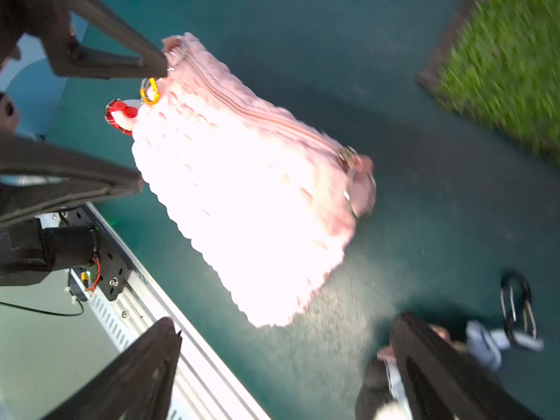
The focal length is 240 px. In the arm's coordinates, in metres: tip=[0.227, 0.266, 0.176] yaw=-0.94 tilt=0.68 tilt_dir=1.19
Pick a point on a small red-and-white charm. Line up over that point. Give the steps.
Small red-and-white charm: pixel (123, 115)
Spot straight below the gripper: (346, 268)
Offset right in the image: about -0.254 m
Offset up in the image: about 0.167 m
Image right, in the arm's axes = (cos(yaw), sin(yaw)) = (cos(-0.94), sin(-0.94)) = (0.590, -0.808)
Image up, in the arm's axes = (-sin(yaw), cos(yaw)) = (0.808, 0.590)
Move = offset right * image right + offset up * image up = -0.254 * (0.590, -0.808) + 0.167 * (0.808, 0.590) = (-0.015, 0.304) m
Goal = tip + move = (0.227, 0.266) + (-0.015, 0.304) = (0.212, 0.570) m
Distance to move = sqrt((-0.015)^2 + 0.304^2) = 0.304 m
Lined up before the move (within 0.02 m)? 0.304 >= 0.02, so no
